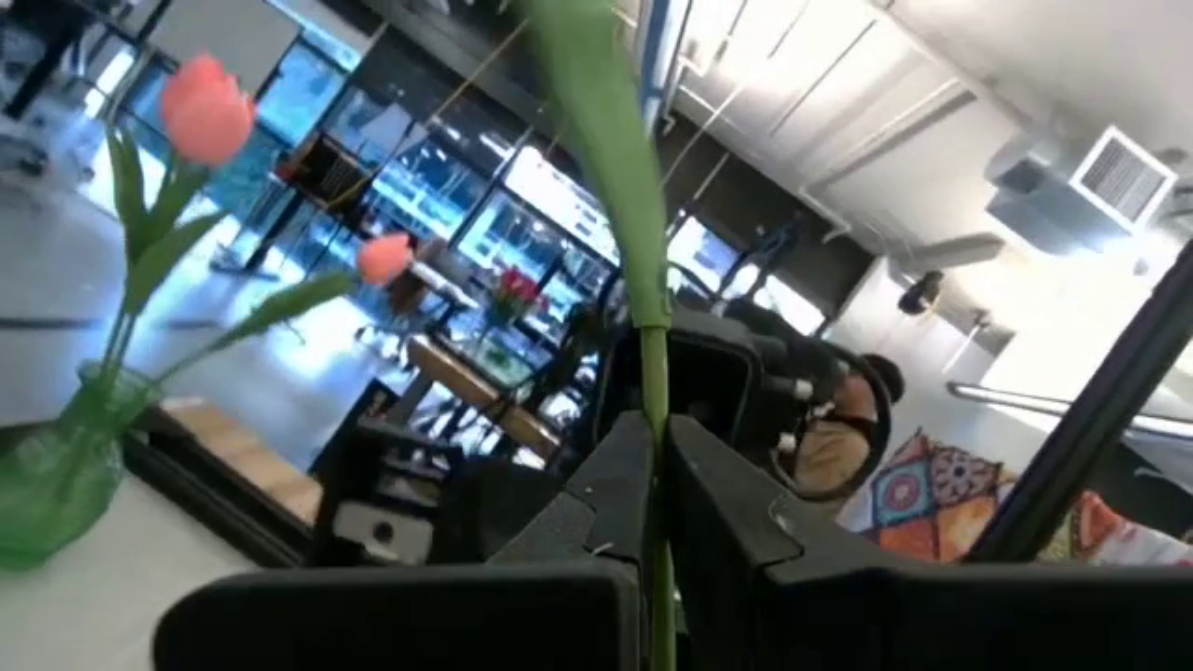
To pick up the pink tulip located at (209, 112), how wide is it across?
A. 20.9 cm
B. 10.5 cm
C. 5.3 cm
C. 5.3 cm
